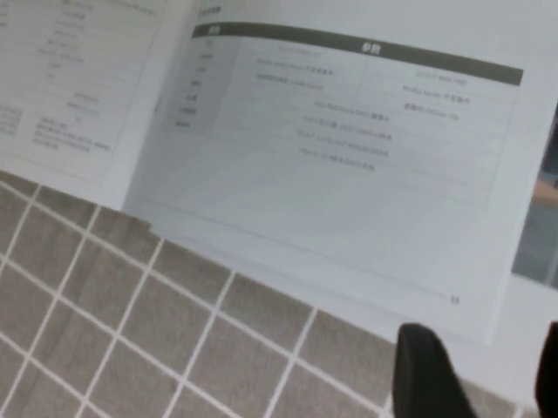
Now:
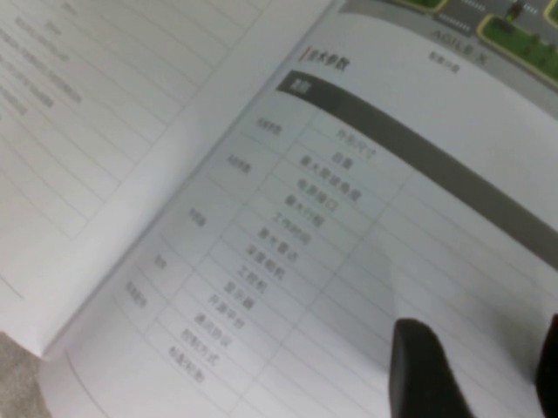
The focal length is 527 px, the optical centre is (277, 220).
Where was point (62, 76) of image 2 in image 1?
[95, 81]
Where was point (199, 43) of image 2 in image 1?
[155, 37]
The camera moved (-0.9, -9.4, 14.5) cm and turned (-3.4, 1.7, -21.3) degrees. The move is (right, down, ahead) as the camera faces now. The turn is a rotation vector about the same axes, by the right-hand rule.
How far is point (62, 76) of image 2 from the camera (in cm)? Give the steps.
Same point in image 1: (95, 81)
Lens distortion: small
Without the rotation = (95, 81) rotated by (3.4, -1.7, 21.3) degrees = (145, -16)
Parallax in y = -16 - 76 = -92 px
Pixels from centre = -16 - 220 = -236 px
Depth = (focal length * move down - pixels from centre * move ahead) / parallax = (527 * (-9.4) - (-236) * 14.5) / (-92) = (-4953.8 - (-3422)) / (-92) = -1531.8 / (-92) = 16.6 cm
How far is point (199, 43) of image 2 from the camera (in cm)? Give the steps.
Same point in image 1: (155, 37)
Lens distortion: small
Without the rotation = (155, 37) rotated by (3.4, -1.7, 21.3) degrees = (219, -35)
Parallax in y = -35 - 43 = -78 px
Pixels from centre = -35 - 220 = -255 px
Depth = (focal length * move down - pixels from centre * move ahead) / parallax = (527 * (-9.4) - (-255) * 14.5) / (-78) = (-4953.8 - (-3697.5)) / (-78) = -1256.3 / (-78) = 16.1 cm
